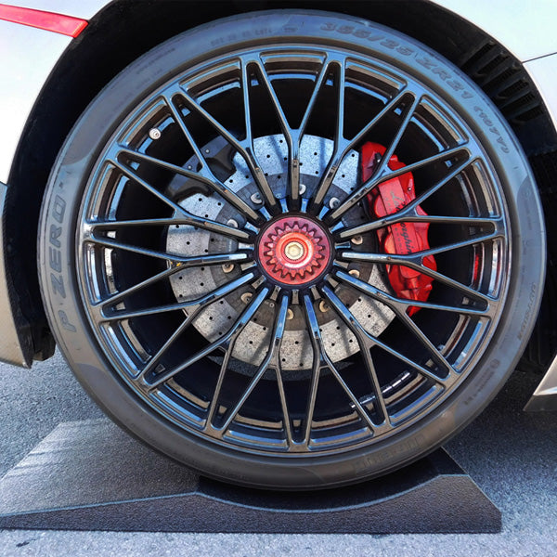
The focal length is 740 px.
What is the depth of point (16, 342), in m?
0.994
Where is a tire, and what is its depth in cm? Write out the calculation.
Location: (314, 293)
Endpoints: (43, 230), (540, 271)
Span in the image = sqrt((540 - 43)^2 + (271 - 230)^2) = 499 px
Physical span ≈ 67.5 cm
Distance from the camera = focal length * physical span / span in the image = 740 * 67.5 / 499 = 100.1 cm
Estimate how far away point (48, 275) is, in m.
0.965
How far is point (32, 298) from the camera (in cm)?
103.9
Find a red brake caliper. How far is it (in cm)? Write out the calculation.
Location: (398, 231)
Endpoints: (376, 144), (417, 309)
Span in the image = sqrt((417 - 376)^2 + (309 - 144)^2) = 170 px
Physical span ≈ 24.5 cm
Distance from the camera = focal length * physical span / span in the image = 740 * 24.5 / 170 = 106.6 cm
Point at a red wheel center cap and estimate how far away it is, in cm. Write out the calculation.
Location: (294, 251)
Endpoints: (258, 249), (330, 252)
Span in the image = sqrt((330 - 258)^2 + (252 - 249)^2) = 72 px
Physical span ≈ 9.7 cm
Distance from the camera = focal length * physical span / span in the image = 740 * 9.7 / 72 = 99.7 cm
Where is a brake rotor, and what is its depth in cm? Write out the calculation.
Location: (242, 296)
Endpoints: (218, 138), (309, 369)
Span in the image = sqrt((309 - 218)^2 + (369 - 138)^2) = 248 px
Physical span ≈ 36.4 cm
Distance from the camera = focal length * physical span / span in the image = 740 * 36.4 / 248 = 108.6 cm
